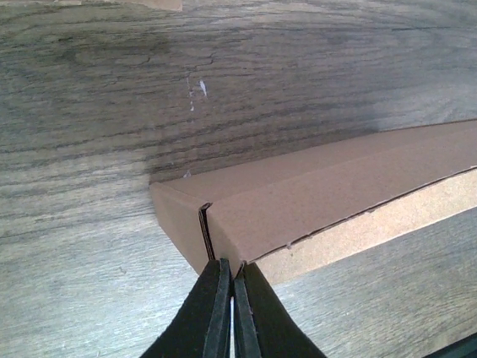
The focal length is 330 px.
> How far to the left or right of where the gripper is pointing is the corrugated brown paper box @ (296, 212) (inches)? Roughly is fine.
Best guess: 1 in right.
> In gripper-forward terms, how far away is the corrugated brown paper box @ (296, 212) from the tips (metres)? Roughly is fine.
Roughly 0.03 m ahead of the tips.
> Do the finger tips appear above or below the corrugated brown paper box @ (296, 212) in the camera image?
In the camera image, the finger tips are below the corrugated brown paper box @ (296, 212).
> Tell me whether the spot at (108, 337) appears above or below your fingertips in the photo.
The spot at (108, 337) appears below the fingertips in the photo.
